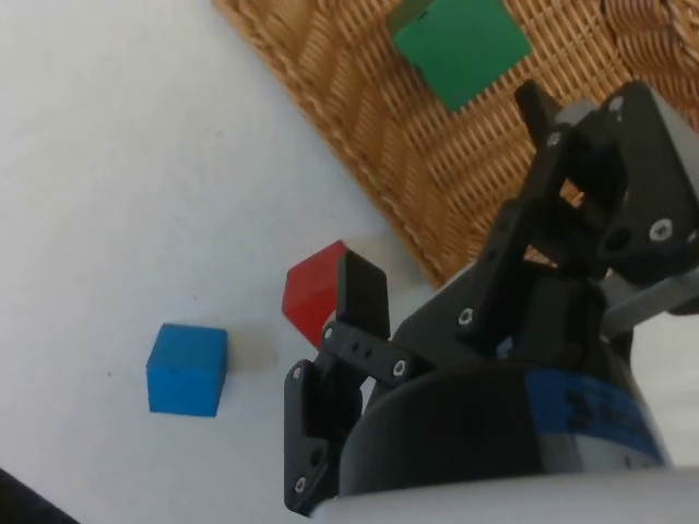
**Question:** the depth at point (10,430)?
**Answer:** 23.4 inches

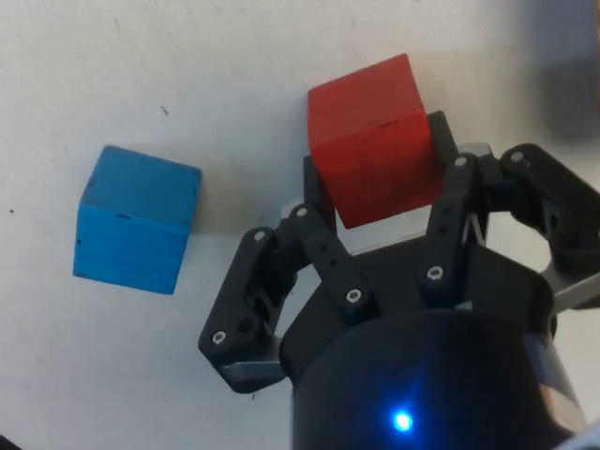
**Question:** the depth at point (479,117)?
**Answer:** 11.0 inches

